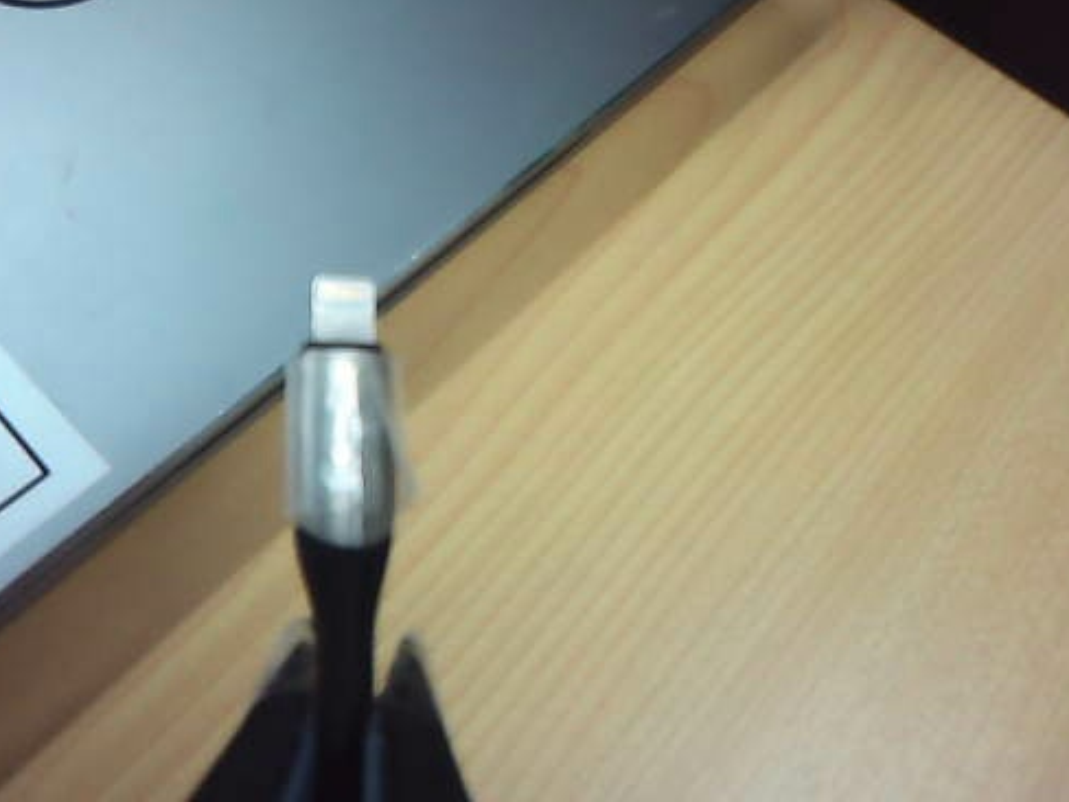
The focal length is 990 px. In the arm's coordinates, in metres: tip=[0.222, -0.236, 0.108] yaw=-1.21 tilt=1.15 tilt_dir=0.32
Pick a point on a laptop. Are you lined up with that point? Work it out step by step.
Laptop: pixel (119, 44)
Going straight down, the gripper lands at: (350, 677)
Gap right in the image ≈ -0.059 m
Gap up in the image ≈ 0.139 m
Image right, in the arm's axes = (cos(yaw), sin(yaw)) = (cos(-1.21), sin(-1.21)) = (0.353, -0.936)
Image up, in the arm's axes = (-sin(yaw), cos(yaw)) = (0.936, 0.353)
Move = gap right · image right + gap up · image up = -0.059 · (0.353, -0.936) + 0.139 · (0.936, 0.353) = (0.109, 0.104) m
Goal = tip + move = (0.222, -0.236) + (0.109, 0.104) = (0.331, -0.132) m
Distance to move = √(0.109² + 0.104²) = 0.151 m
Lined up (within 0.02 m)? 0.151 ≥ 0.02, so no
